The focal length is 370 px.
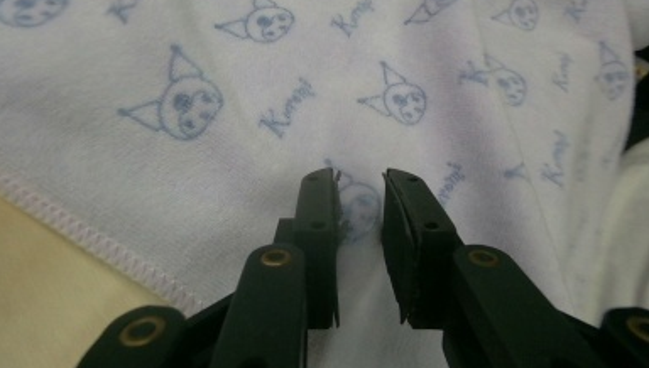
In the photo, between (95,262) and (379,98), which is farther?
(379,98)

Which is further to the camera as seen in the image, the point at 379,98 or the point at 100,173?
the point at 379,98

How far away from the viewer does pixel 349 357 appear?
0.322 ft

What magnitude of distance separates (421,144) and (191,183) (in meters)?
0.09

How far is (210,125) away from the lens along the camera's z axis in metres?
0.11

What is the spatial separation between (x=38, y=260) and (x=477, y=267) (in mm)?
102

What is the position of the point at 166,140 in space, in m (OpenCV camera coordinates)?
(-0.045, -0.012, 0.104)

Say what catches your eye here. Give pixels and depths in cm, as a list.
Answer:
- towel (222,76): 12.2 cm

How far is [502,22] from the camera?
0.624ft

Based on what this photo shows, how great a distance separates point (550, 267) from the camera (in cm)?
13.6

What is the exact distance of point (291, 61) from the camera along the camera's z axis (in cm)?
13.9

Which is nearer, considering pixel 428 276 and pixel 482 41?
pixel 428 276

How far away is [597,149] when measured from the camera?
18.9 centimetres

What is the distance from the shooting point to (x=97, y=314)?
0.09m

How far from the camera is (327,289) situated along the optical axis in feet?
0.25

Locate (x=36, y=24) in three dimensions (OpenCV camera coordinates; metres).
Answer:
(-0.080, -0.044, 0.100)

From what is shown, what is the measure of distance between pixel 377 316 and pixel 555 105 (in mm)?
146

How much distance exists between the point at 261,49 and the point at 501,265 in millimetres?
109
